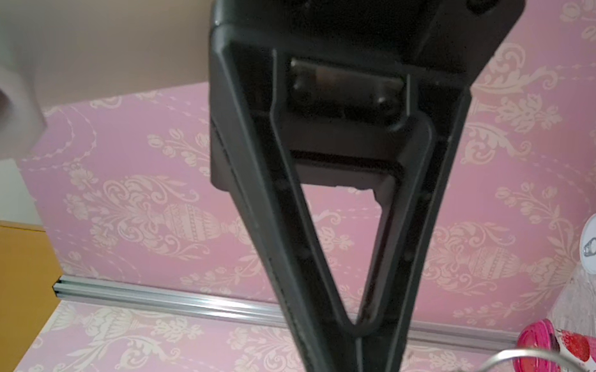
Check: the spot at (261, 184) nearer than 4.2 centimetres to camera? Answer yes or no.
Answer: no
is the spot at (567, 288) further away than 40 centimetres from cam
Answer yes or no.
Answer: yes
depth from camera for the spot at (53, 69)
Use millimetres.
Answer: 125 millimetres
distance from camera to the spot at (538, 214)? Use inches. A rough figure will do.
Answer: 26 inches
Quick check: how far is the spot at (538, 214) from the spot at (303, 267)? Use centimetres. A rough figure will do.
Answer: 69 centimetres
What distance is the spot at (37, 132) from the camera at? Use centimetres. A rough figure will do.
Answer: 12 centimetres
